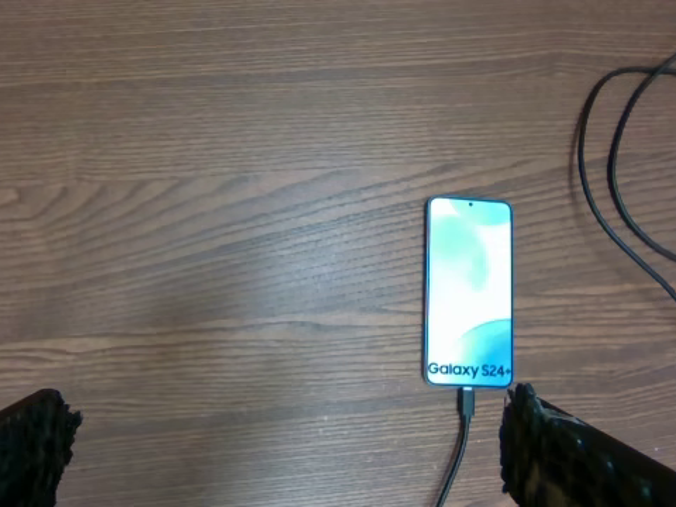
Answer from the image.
[INFO] hand lateral shift for the phone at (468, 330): Right by 146 millimeters.
[INFO] forward reach from fingertips to the phone: 242 millimeters.
